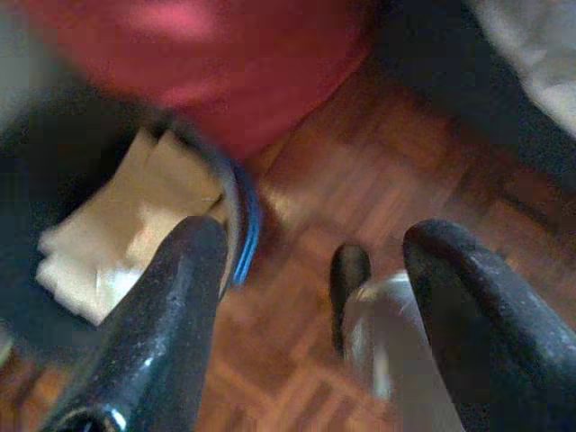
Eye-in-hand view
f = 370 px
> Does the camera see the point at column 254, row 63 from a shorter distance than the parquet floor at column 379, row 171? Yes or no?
yes
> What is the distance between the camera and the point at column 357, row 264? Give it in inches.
24.6 in
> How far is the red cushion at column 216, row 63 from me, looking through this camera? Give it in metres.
0.369 m
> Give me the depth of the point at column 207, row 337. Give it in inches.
2.9 in
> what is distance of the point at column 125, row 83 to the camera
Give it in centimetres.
32.1 cm
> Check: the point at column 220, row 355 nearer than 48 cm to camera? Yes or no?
no
